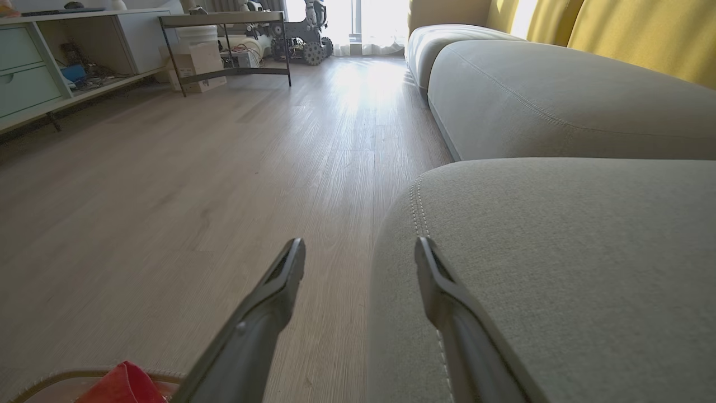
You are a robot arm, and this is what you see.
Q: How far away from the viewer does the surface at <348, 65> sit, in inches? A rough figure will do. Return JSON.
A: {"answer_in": 110}
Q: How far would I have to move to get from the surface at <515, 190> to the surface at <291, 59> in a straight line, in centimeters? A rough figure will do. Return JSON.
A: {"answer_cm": 329}
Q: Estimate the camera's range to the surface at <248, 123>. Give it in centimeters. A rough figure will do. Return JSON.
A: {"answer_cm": 145}
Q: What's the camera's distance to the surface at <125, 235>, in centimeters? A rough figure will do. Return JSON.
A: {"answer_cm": 75}
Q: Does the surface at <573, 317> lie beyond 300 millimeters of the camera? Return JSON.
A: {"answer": false}
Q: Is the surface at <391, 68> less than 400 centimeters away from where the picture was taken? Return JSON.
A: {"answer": true}
